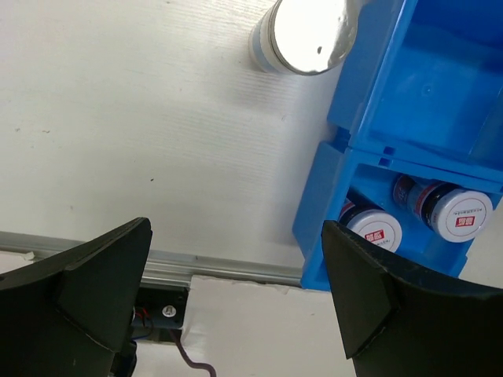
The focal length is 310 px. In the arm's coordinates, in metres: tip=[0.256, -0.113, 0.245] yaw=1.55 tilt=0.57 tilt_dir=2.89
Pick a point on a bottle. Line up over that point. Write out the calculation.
Bottle: at (457, 212)
Where the gripper would land: (215, 142)
Offset right in the picture ≈ 0.247 m
Offset up in the picture ≈ -0.062 m
Picture right, in the arm's axes = (cos(yaw), sin(yaw)) = (cos(1.55), sin(1.55)) = (0.021, 1.000)
Picture up, in the arm's axes = (-sin(yaw), cos(yaw)) = (-1.000, 0.021)
Move = offset right × picture right + offset up × picture up = 0.247 × (0.021, 1.000) + (-0.062) × (-1.000, 0.021) = (0.067, 0.246) m
New position = tip + move = (0.256, -0.113) + (0.067, 0.246) = (0.323, 0.133) m
Distance to move = √(0.067² + 0.246²) = 0.255 m
Lined up before the move (within 0.02 m)? 0.255 ≥ 0.02, so no
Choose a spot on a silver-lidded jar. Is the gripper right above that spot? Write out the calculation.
Silver-lidded jar: at (302, 37)
Where the gripper would land: (215, 142)
Offset right in the picture ≈ 0.055 m
Offset up in the picture ≈ 0.095 m
Picture right, in the arm's axes = (cos(yaw), sin(yaw)) = (cos(1.55), sin(1.55)) = (0.021, 1.000)
Picture up, in the arm's axes = (-sin(yaw), cos(yaw)) = (-1.000, 0.021)
Move = offset right × picture right + offset up × picture up = 0.055 × (0.021, 1.000) + 0.095 × (-1.000, 0.021) = (-0.094, 0.057) m
New position = tip + move = (0.256, -0.113) + (-0.094, 0.057) = (0.162, -0.056) m
Distance to move = √((-0.094)² + 0.057²) = 0.110 m
Lined up (within 0.02 m)? 0.110 ≥ 0.02, so no
